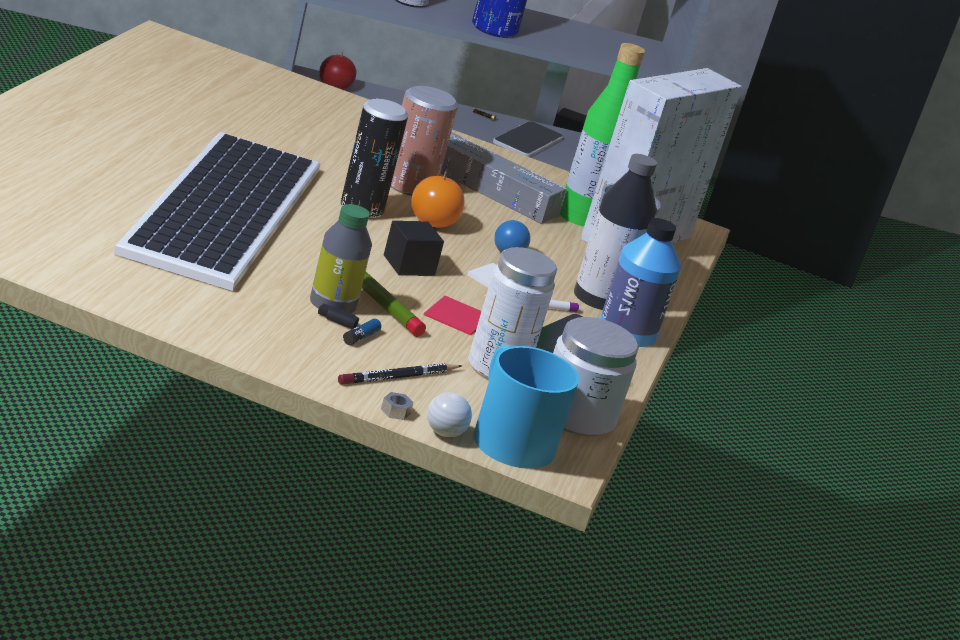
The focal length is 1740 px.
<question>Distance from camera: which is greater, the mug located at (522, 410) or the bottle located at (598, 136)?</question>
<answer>The bottle is the more distant one.</answer>
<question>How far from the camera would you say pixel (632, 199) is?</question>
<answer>Somewhere near 1.93 meters.</answer>
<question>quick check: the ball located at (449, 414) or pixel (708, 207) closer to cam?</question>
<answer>The ball located at (449, 414) is nearer.</answer>
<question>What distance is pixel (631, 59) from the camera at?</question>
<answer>Roughly 2.09 meters from the viewpoint.</answer>
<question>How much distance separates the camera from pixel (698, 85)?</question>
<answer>Around 2.10 meters.</answer>
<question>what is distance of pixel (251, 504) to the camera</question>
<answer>Pixel (251, 504) sits about 2.66 meters away.</answer>
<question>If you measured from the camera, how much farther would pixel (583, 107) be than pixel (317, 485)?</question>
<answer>Something like 1.03 meters.</answer>
